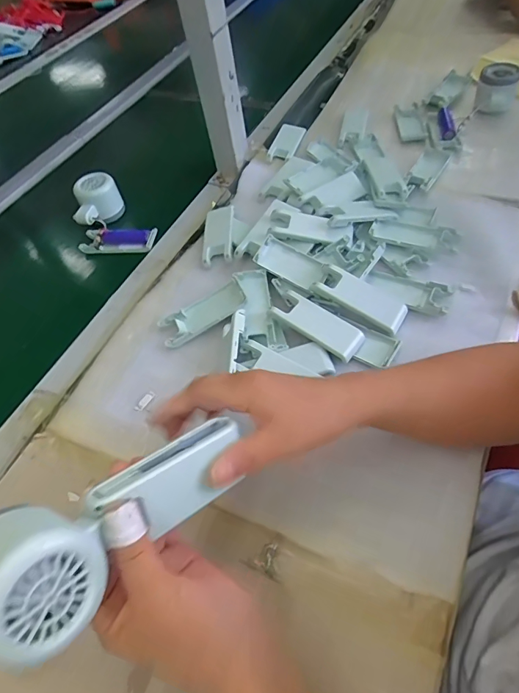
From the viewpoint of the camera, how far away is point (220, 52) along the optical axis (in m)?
0.514

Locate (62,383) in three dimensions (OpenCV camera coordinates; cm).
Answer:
(-21.3, 4.0, 46.7)

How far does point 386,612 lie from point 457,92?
718 millimetres

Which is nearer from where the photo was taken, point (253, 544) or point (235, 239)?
point (253, 544)

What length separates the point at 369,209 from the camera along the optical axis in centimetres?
51.9

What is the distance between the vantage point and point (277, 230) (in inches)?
19.78

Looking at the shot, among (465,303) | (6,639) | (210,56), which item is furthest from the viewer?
(210,56)

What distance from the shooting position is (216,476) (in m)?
0.265

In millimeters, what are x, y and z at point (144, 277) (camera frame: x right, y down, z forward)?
(-150, -90, 556)

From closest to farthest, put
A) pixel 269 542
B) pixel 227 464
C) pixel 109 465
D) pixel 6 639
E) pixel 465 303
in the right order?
pixel 6 639 < pixel 227 464 < pixel 269 542 < pixel 109 465 < pixel 465 303

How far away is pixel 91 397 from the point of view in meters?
0.447

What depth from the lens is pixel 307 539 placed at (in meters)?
0.352

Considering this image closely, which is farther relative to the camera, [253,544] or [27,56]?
[27,56]

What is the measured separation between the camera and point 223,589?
25.1 cm

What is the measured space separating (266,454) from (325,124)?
2.115 ft

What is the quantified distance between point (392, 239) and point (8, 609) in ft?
1.596

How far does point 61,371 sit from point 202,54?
41.6 cm

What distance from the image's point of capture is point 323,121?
0.725 m

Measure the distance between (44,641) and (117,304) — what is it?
15.24 inches

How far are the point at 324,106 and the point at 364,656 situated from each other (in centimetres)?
76.2

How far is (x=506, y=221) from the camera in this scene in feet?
1.742

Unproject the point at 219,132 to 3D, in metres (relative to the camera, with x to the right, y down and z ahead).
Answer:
(-0.056, -0.302, 0.598)

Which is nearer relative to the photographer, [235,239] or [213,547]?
[213,547]
